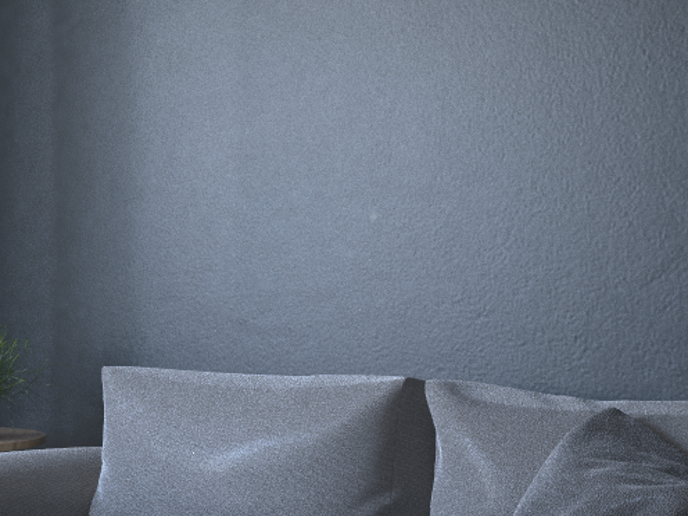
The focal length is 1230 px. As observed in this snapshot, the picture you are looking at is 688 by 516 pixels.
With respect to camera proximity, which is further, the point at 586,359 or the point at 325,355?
the point at 325,355

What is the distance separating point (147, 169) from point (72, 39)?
0.50 meters

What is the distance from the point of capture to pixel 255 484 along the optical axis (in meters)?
2.38

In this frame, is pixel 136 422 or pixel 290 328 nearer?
pixel 136 422

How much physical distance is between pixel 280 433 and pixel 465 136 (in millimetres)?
729

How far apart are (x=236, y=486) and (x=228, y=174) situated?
0.88 meters

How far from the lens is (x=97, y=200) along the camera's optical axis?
3290 millimetres

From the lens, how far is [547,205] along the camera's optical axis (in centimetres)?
247

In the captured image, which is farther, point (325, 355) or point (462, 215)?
point (325, 355)

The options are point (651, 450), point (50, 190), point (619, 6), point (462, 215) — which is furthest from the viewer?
point (50, 190)

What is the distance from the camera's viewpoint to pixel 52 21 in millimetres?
3440

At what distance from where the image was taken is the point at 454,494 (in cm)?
214

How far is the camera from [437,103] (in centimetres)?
263

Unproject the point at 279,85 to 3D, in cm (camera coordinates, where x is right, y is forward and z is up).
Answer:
(-15, 291, 41)

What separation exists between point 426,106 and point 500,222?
1.02ft

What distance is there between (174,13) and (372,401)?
1317 mm

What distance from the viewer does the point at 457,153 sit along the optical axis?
2.60 m

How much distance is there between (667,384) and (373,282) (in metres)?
0.69

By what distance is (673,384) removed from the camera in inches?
90.7

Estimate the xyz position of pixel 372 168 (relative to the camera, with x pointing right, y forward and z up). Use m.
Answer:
(0.06, 2.73, 0.20)

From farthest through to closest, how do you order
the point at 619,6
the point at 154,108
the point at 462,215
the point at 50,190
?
the point at 50,190, the point at 154,108, the point at 462,215, the point at 619,6

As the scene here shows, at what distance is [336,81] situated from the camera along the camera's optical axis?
110 inches

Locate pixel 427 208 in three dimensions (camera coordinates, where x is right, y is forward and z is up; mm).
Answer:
(177, 2638, 105)
